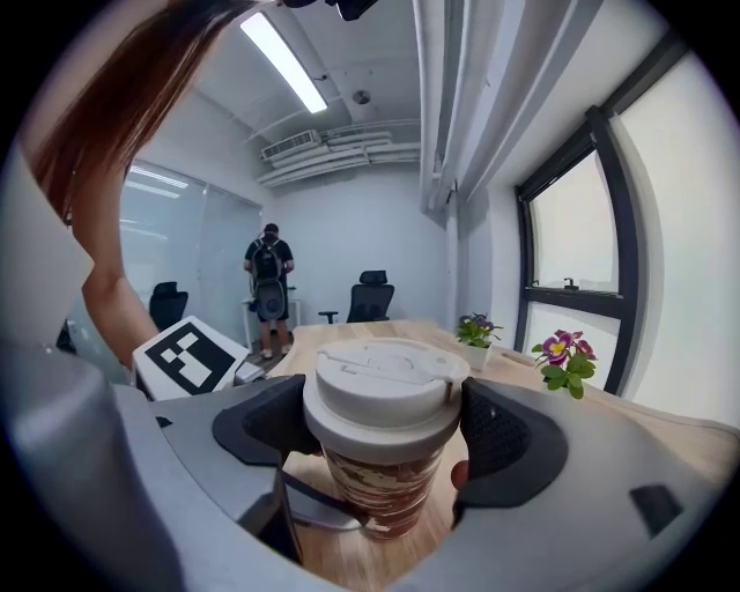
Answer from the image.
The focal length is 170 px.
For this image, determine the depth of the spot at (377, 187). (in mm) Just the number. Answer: 2456
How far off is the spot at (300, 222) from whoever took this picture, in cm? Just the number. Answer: 273.9
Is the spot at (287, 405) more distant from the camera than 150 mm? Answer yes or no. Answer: no
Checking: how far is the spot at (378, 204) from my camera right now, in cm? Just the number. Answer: 247.1
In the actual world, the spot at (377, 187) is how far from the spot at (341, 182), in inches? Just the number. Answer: 25.0
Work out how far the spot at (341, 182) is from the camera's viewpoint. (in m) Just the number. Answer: 2.559
